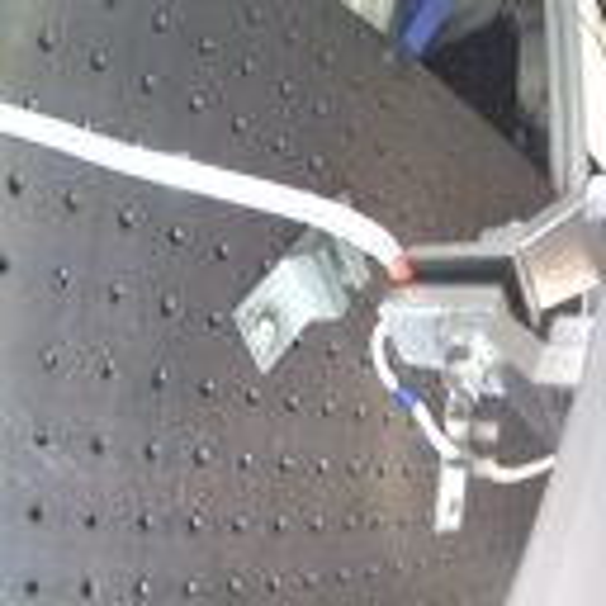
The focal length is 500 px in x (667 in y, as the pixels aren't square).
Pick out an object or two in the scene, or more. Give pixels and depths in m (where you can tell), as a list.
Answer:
- fixture [300, 300]: 0.262 m
- cable [196, 177]

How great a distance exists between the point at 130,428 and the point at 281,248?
10.5cm

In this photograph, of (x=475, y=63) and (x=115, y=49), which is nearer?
(x=115, y=49)

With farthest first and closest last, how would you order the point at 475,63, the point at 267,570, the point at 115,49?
the point at 475,63
the point at 267,570
the point at 115,49

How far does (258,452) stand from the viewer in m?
0.249

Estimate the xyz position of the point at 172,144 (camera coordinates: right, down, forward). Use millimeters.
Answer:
(-59, -56, 225)

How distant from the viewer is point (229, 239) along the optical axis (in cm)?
24.2

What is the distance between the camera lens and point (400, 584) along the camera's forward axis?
312 mm

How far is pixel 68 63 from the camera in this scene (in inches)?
7.68

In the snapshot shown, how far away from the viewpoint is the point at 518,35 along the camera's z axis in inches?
42.26

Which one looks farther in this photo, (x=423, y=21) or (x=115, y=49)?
(x=423, y=21)

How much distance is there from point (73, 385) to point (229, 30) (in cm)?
15.4

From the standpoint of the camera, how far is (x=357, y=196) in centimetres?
29.5

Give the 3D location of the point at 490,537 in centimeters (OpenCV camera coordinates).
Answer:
(16.0, 14.8, 37.9)

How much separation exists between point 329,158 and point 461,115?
0.478 ft

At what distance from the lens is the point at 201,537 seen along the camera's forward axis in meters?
0.228

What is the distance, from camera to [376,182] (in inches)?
12.01

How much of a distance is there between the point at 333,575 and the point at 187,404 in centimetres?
12.3
